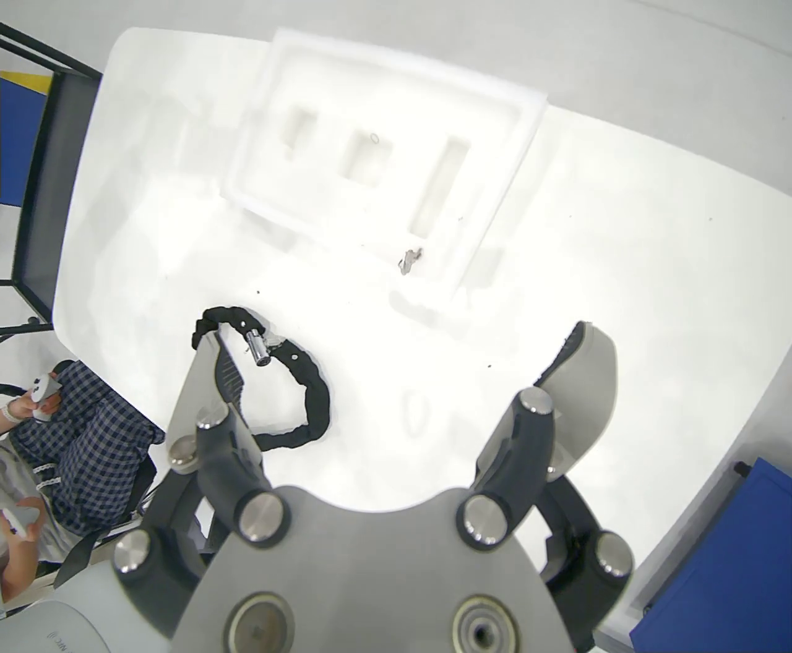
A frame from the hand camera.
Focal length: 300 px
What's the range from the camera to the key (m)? 0.296
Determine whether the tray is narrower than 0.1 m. No.
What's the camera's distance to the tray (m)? 0.282
